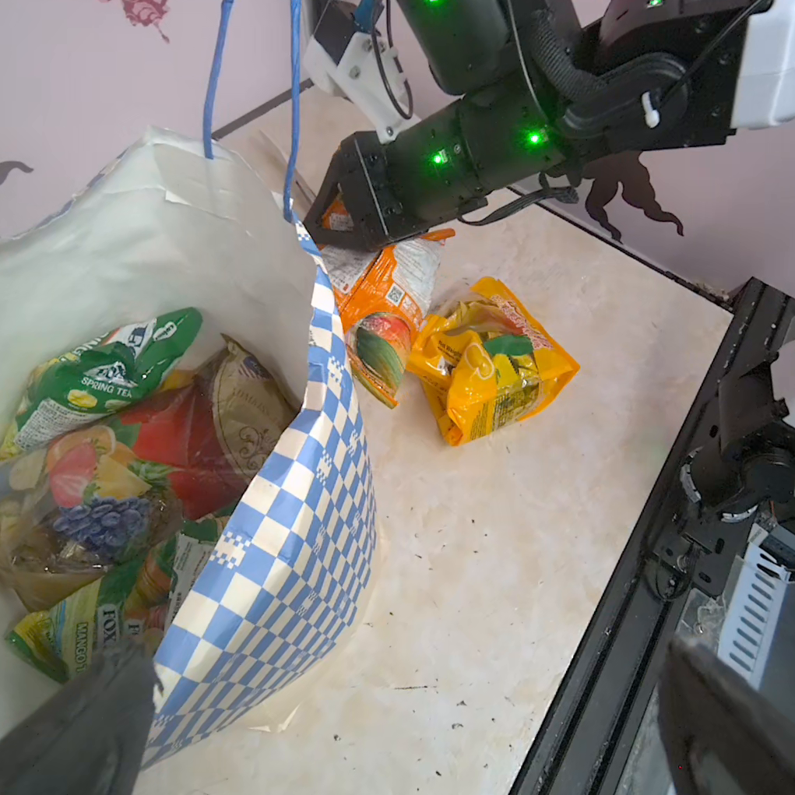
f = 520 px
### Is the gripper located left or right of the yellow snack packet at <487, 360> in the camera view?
left

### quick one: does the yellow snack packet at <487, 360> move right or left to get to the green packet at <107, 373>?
left

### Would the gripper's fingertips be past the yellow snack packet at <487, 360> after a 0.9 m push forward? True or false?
true

